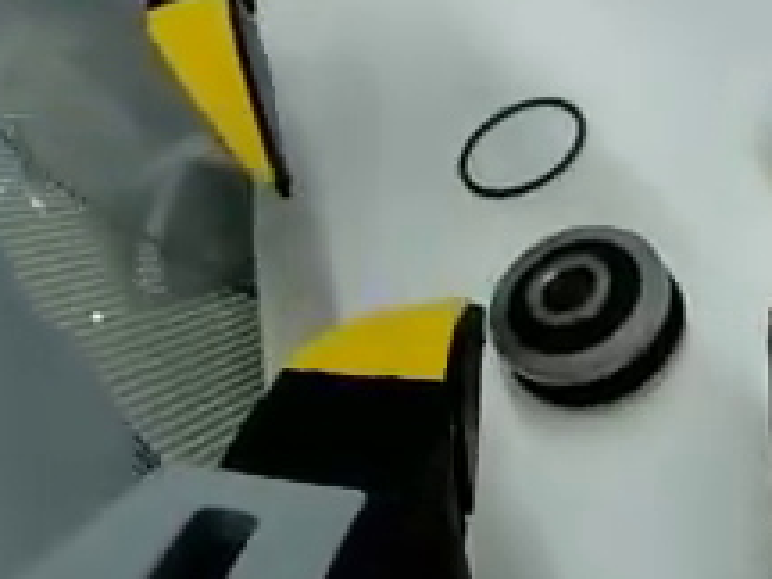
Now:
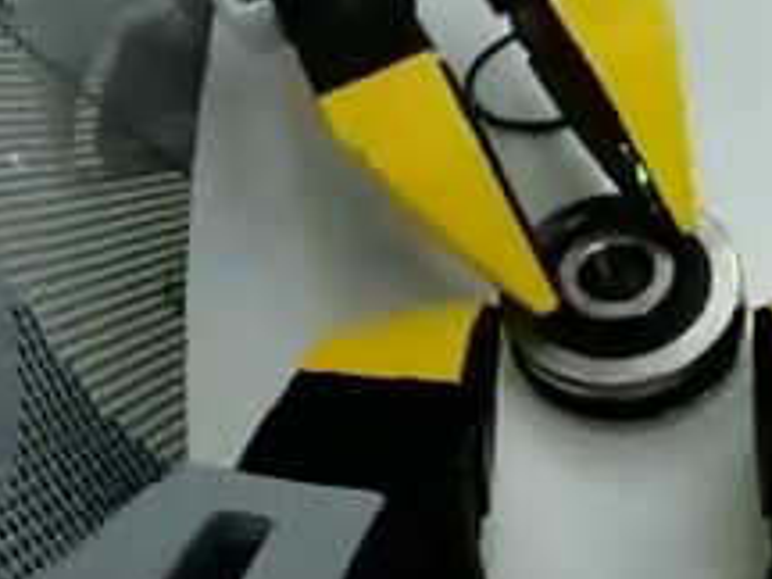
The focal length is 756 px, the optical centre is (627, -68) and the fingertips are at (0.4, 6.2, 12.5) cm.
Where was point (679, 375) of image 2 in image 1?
[629, 360]
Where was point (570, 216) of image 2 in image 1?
[538, 250]
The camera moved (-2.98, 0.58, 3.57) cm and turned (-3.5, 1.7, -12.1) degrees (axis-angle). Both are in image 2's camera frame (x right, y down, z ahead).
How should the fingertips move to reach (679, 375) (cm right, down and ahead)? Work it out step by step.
Same point in image 1: (629, 360)
Lens distortion: too large to triangulate
Estimated depth ≈ 10.4 cm
Right of the camera ≈ 0.8 cm
Down from the camera ≈ 7.0 cm
Offset = (right, down, depth) − fingertips = (0.8, 7.0, 10.4) − (0.4, 6.2, 12.5) = (0.4, 0.8, -2.1) cm
Is that point where the fingertips would close? yes
